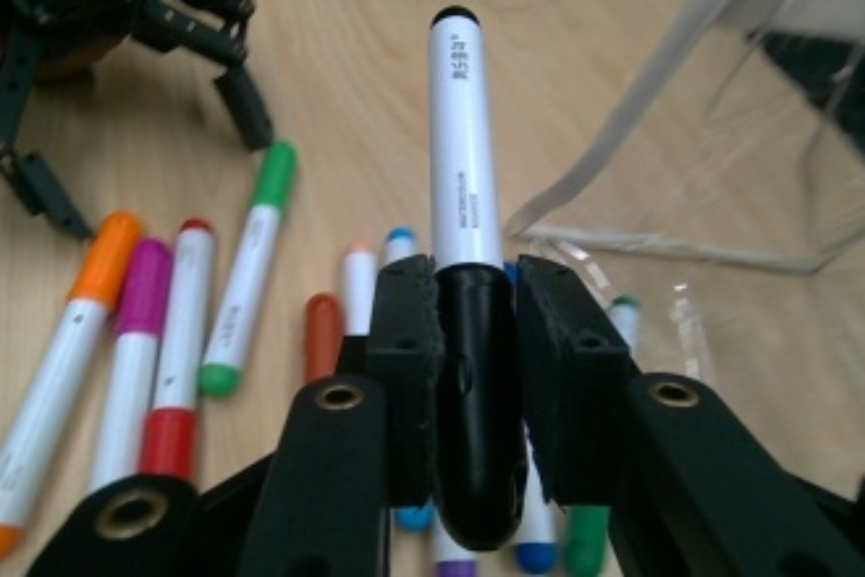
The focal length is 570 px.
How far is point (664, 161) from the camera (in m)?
0.379
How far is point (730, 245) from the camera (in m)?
0.347
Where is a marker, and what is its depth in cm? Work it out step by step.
Location: (3, 502)
Opposite edges: (36, 380), (74, 397)
Apparent size = √((74 - 36)² + (397 - 380)²) = 42 px
Real size ≈ 1.4 cm
Depth = focal length · real size / apparent size = 570 · 1.4 / 42 = 19.0 cm
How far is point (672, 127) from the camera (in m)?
0.404
